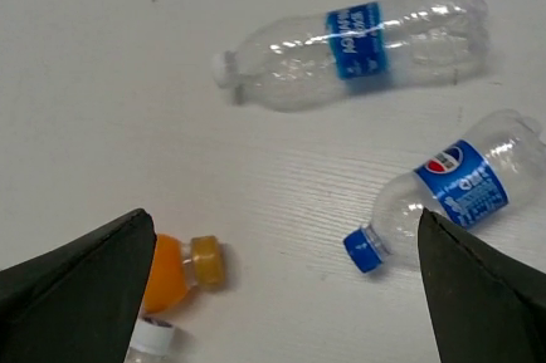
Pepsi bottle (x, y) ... (463,184)
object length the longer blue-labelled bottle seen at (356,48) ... 22 centimeters
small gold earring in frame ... no
